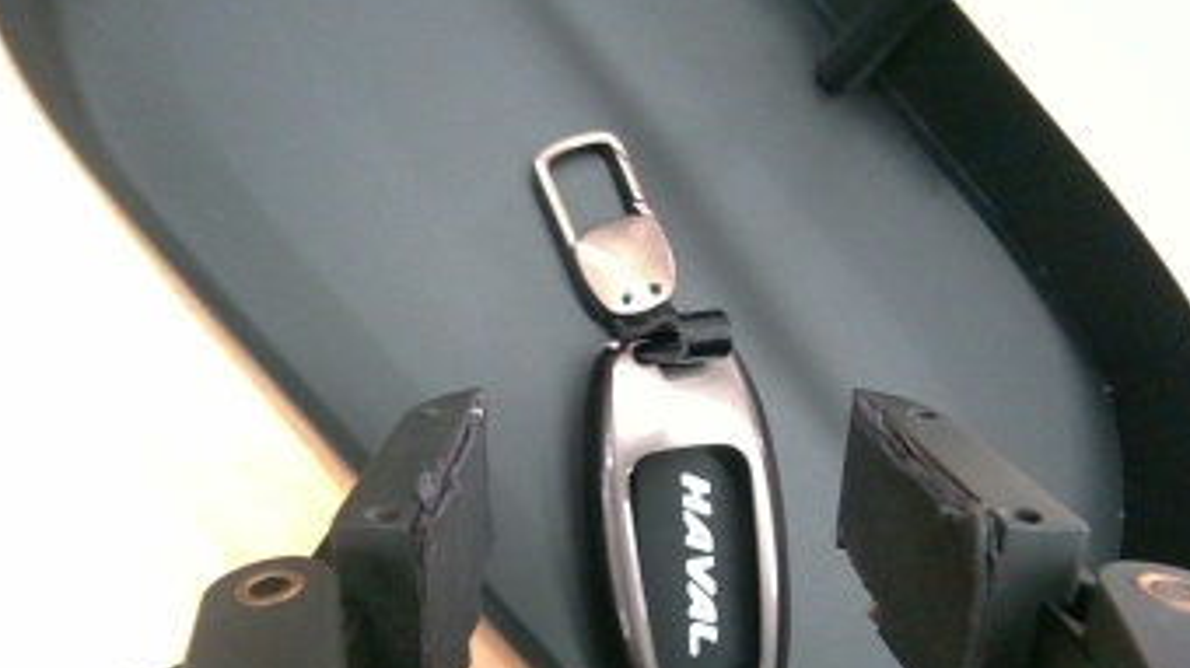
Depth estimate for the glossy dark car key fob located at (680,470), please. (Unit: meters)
0.155 metres.

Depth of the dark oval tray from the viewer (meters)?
Depth: 0.164 metres.

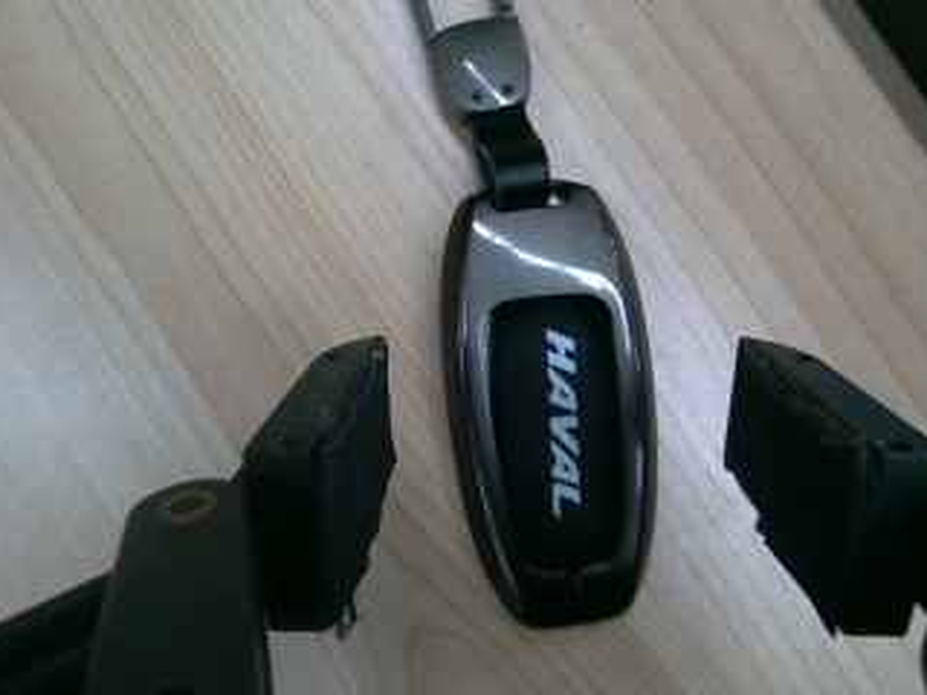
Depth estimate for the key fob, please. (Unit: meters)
0.122 metres.

